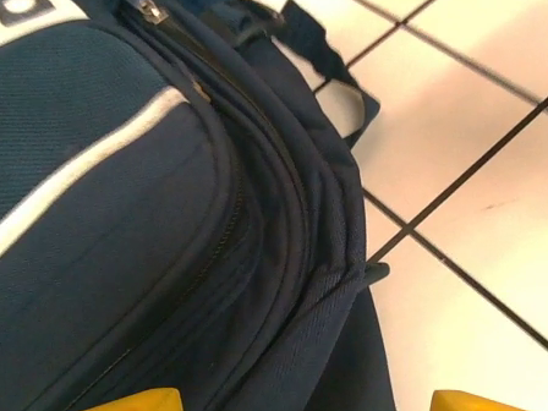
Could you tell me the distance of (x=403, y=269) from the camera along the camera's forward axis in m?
0.22

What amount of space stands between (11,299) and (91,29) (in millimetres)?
121

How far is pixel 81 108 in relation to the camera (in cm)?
17.8

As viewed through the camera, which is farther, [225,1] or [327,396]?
[225,1]

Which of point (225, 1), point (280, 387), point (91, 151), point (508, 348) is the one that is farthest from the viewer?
point (225, 1)

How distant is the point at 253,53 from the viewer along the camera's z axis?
9.28 inches

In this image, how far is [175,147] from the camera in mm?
161

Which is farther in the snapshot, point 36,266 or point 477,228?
point 477,228

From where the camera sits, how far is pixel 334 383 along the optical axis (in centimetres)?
18.0

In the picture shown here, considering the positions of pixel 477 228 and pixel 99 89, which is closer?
pixel 99 89

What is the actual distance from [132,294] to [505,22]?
26.0 centimetres

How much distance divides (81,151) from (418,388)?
0.16 meters

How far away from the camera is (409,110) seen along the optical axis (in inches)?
10.41

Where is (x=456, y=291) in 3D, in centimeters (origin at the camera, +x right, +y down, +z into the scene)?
(8.1, 3.8, 20.9)

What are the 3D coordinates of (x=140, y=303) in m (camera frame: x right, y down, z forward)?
(-0.040, 0.030, 0.146)

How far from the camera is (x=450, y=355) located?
0.20 metres

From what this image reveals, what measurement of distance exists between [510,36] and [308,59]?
0.12m

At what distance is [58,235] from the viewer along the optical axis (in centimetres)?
15.3

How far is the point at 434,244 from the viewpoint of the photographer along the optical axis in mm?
222

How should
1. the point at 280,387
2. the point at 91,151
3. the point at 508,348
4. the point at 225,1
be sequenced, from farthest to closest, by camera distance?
the point at 225,1 > the point at 508,348 > the point at 91,151 > the point at 280,387

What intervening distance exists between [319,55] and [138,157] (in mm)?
167

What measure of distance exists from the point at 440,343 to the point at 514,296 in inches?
1.51

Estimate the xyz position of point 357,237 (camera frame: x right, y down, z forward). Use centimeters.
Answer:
(2.7, 1.0, 15.2)
